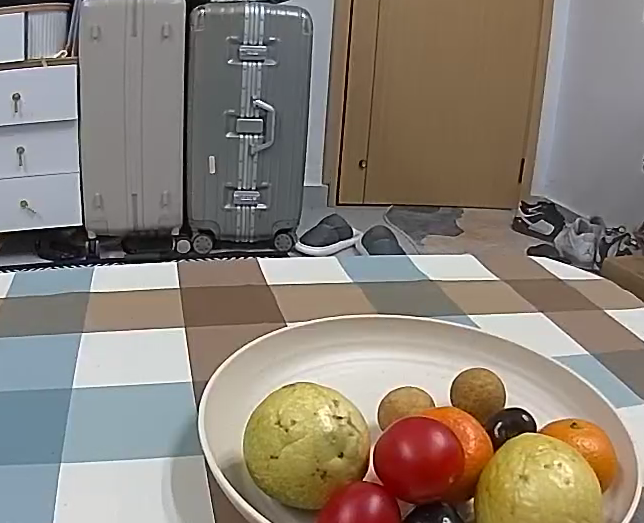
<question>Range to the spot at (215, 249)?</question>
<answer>180.6 centimetres, roughly.</answer>
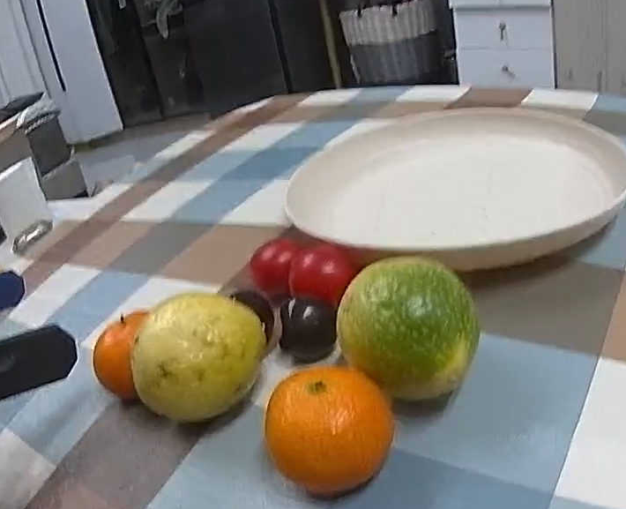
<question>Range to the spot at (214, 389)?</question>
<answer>18.7 centimetres, roughly.</answer>
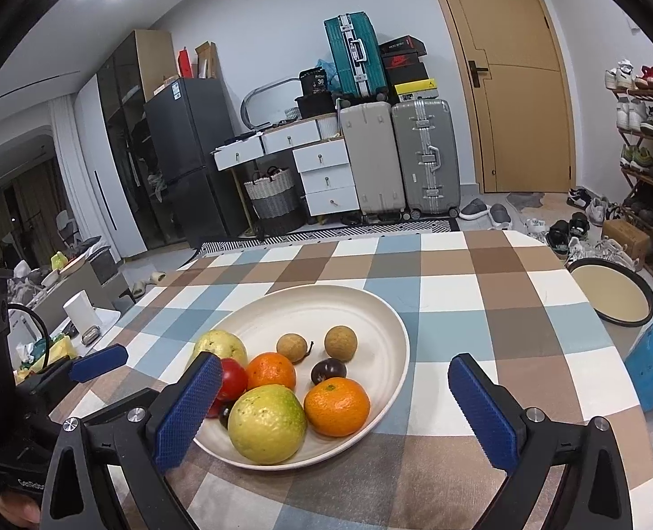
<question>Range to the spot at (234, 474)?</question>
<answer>14.3 centimetres, roughly.</answer>
